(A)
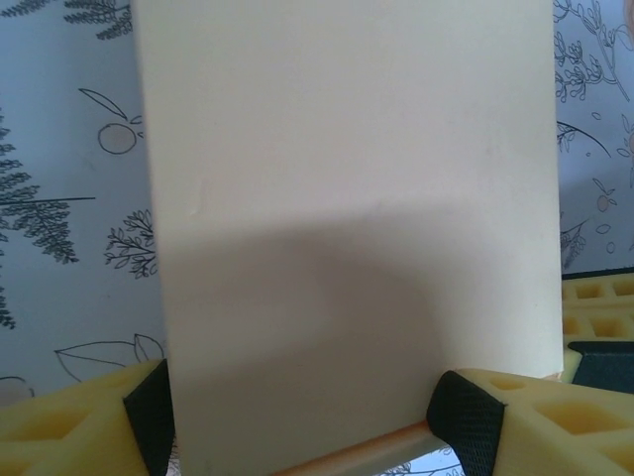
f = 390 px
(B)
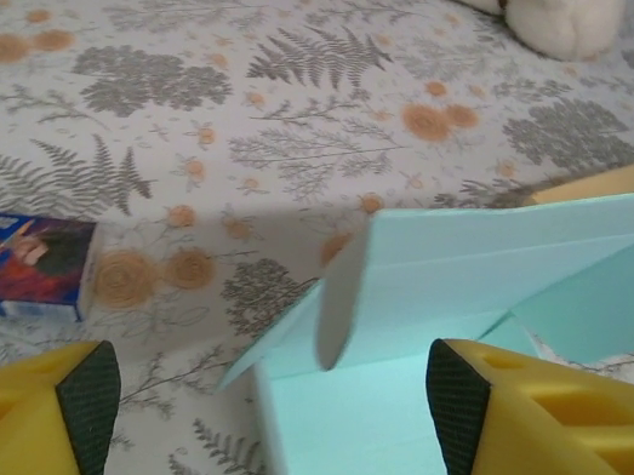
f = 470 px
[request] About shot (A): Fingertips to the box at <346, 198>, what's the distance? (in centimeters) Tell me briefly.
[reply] 4.5cm, roughly.
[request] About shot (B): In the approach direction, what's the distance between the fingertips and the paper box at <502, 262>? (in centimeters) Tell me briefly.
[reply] Around 6.6cm forward.
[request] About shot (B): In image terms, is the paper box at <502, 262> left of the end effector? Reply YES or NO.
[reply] NO
